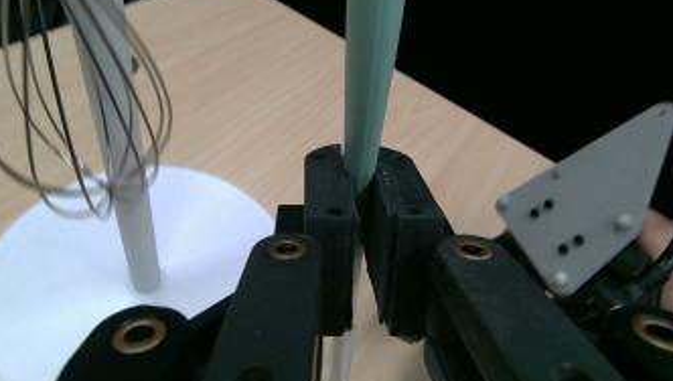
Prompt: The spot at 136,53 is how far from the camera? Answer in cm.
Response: about 45.9 cm

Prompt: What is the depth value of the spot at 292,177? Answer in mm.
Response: about 401 mm

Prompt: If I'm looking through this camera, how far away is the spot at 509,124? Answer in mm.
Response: about 1160 mm

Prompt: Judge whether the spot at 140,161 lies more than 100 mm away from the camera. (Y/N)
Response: Y

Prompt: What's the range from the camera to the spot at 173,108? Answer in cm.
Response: about 42.2 cm

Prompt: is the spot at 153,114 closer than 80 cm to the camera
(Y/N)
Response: Y

